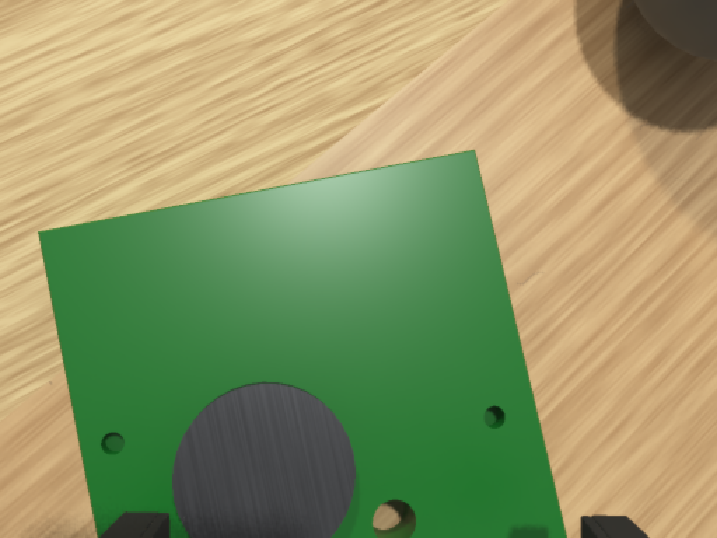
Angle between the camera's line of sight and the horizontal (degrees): 80°
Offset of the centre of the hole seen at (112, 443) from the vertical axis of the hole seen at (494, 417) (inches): 4.0 inches
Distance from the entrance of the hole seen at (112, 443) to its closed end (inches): 0.2 inches
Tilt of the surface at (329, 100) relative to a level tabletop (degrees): 0°
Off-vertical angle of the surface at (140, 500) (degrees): 90°
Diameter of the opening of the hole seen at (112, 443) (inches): 0.2 inches
